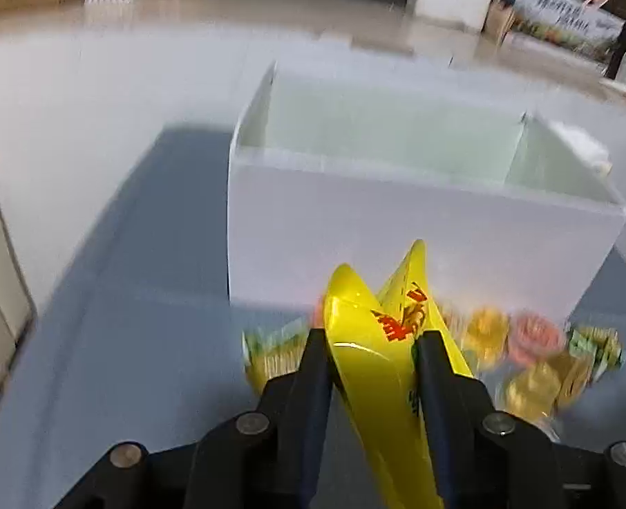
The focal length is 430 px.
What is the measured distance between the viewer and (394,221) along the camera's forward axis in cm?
25.9

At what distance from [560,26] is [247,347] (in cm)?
91.6

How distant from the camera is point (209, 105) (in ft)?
1.786

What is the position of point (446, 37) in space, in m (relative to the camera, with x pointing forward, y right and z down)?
(0.649, 0.223, -0.379)

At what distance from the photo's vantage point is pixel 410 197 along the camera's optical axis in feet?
0.812

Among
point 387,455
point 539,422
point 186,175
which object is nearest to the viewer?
point 387,455

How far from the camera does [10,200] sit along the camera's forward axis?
630 millimetres

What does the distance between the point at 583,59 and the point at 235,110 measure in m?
0.791

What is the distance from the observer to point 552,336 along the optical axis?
0.274m

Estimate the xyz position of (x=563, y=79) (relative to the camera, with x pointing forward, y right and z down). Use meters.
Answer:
(0.580, 0.413, -0.295)

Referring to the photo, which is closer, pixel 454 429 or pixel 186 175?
pixel 454 429

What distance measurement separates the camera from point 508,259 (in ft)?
0.918

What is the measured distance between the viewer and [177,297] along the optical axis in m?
0.306

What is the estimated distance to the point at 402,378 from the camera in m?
0.110

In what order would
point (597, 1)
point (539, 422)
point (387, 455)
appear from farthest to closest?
point (597, 1), point (539, 422), point (387, 455)

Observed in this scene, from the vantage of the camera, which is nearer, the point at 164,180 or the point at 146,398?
the point at 146,398

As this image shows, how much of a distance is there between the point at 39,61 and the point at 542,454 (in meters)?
0.690

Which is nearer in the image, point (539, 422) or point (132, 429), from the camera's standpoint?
point (132, 429)

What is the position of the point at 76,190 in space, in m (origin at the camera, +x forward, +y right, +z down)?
(0.624, -0.397, -0.098)

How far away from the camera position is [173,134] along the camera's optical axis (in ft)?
1.671

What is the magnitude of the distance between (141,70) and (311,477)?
1.868ft

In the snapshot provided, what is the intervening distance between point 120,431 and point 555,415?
28.6 cm

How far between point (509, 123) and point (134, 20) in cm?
50.4
